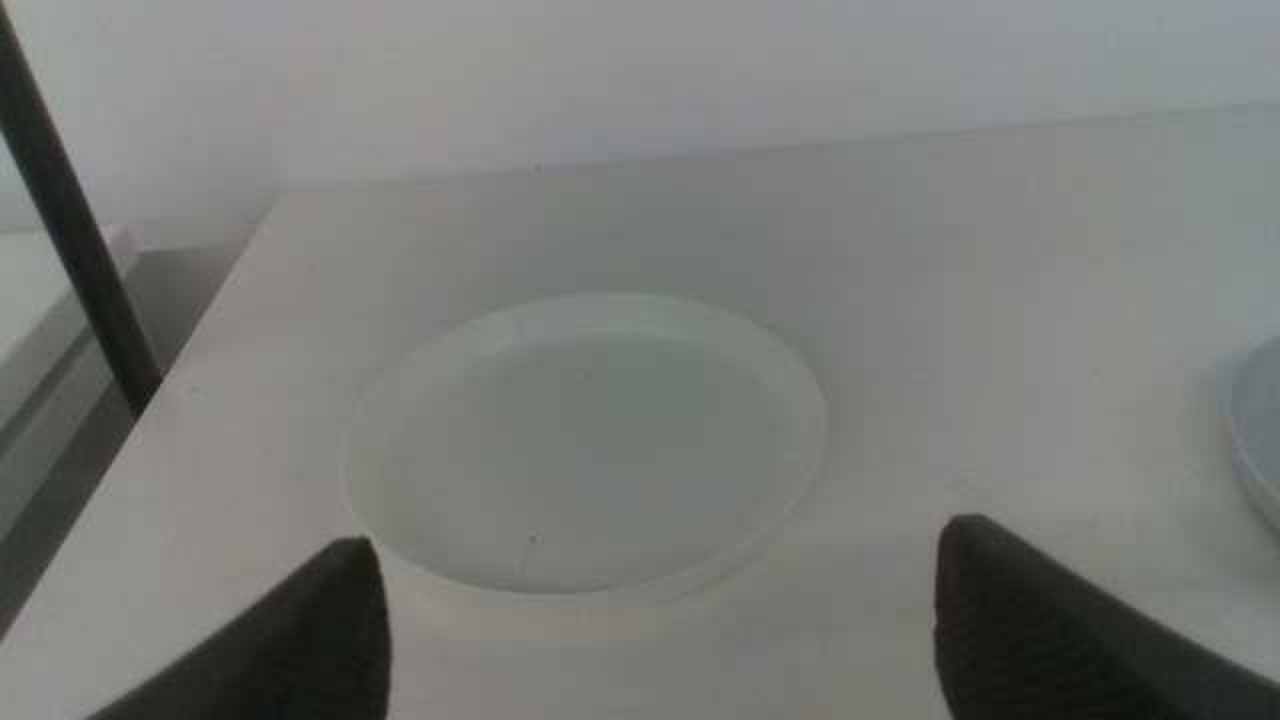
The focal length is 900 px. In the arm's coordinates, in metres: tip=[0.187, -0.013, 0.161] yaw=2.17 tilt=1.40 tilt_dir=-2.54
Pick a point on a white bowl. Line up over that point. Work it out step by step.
White bowl: at (583, 445)
Where the gripper would land: below the picture
Error right in the picture: about -0.031 m
Error up in the picture: about 0.209 m
Picture right, in the arm's axes = (cos(yaw), sin(yaw)) = (cos(2.17), sin(2.17)) = (-0.564, 0.826)
Picture up, in the arm's axes = (-sin(yaw), cos(yaw)) = (-0.826, -0.564)
Move = error right * picture right + error up * picture up = -0.031 * (-0.564, 0.826) + 0.209 * (-0.826, -0.564) = (-0.155, -0.143) m
New position = tip + move = (0.187, -0.013) + (-0.155, -0.143) = (0.032, -0.156) m
Length of the move = sqrt((-0.155)^2 + (-0.143)^2) = 0.211 m
Lined up already (within 0.02 m)? 0.211 >= 0.02, so no
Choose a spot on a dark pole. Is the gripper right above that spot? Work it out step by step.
Dark pole: at (79, 211)
Where the gripper would land: below the picture
Error right in the picture: about -0.242 m
Error up in the picture: about 0.283 m
Picture right, in the arm's axes = (cos(yaw), sin(yaw)) = (cos(2.17), sin(2.17)) = (-0.564, 0.826)
Picture up, in the arm's axes = (-sin(yaw), cos(yaw)) = (-0.826, -0.564)
Move = error right * picture right + error up * picture up = -0.242 * (-0.564, 0.826) + 0.283 * (-0.826, -0.564) = (-0.097, -0.360) m
New position = tip + move = (0.187, -0.013) + (-0.097, -0.360) = (0.090, -0.373) m
Length of the move = sqrt((-0.097)^2 + (-0.360)^2) = 0.373 m
Lined up (within 0.02 m)? 0.373 >= 0.02, so no
